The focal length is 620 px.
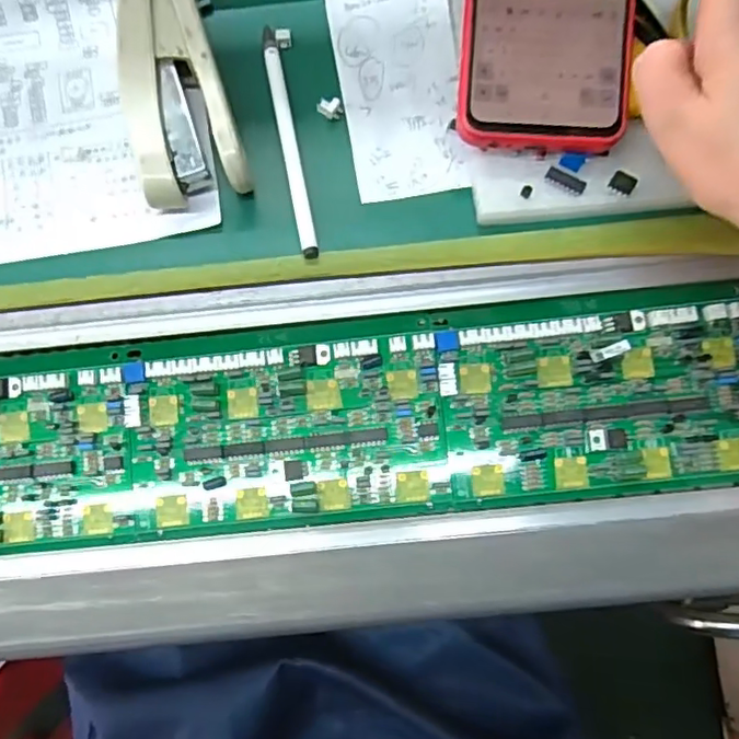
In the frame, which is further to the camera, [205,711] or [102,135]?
[205,711]

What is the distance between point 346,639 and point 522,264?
0.938 feet

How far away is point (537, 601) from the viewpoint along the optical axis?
0.290 m

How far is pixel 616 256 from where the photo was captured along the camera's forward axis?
0.329m

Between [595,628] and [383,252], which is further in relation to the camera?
[595,628]

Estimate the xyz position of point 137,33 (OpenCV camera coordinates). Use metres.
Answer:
(-0.113, -0.160, 0.308)

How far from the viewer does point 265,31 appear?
340 mm

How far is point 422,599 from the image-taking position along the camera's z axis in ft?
0.946

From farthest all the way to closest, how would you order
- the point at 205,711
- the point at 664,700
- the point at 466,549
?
the point at 664,700, the point at 205,711, the point at 466,549

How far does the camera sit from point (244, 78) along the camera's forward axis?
13.07 inches

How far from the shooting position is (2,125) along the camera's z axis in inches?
12.68

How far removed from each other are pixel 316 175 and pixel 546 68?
11.6 cm

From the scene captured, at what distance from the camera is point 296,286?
31.1 cm

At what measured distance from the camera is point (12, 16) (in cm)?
32.6

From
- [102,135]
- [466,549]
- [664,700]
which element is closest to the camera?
[466,549]

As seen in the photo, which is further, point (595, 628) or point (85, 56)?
point (595, 628)

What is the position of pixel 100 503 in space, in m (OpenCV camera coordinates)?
(-0.134, 0.067, 0.292)

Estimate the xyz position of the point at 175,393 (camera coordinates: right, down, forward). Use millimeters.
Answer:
(-99, 13, 306)

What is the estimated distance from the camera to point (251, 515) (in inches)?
11.60

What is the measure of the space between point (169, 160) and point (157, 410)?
0.119m

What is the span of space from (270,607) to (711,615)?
25.3 centimetres

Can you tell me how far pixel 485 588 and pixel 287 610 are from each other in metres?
0.093

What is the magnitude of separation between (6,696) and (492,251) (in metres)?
0.618
